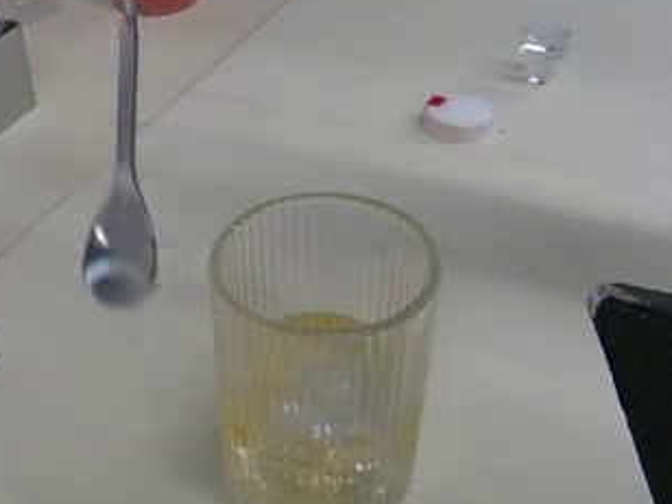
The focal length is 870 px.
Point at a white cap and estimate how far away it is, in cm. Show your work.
Position in the image: (454, 118)
Endpoints: (422, 118), (496, 118)
Size in the image = 496 - 422 = 74 px
Physical size: about 4.0 cm
Depth = focal length * physical size / size in the image = 870 * 4.0 / 74 = 47.0 cm
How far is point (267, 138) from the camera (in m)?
0.492
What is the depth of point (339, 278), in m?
0.291
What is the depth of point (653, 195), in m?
0.420
